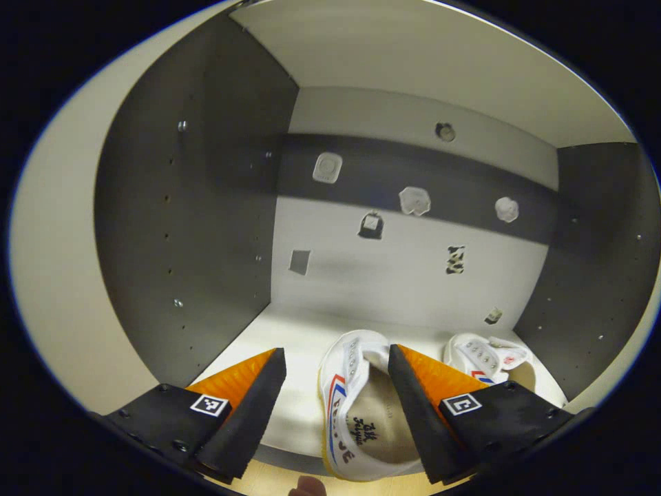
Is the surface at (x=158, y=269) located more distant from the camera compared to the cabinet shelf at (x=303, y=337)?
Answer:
No.
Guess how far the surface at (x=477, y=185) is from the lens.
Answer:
Estimated at 25.4 cm.
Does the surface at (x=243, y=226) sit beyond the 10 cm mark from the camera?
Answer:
Yes.
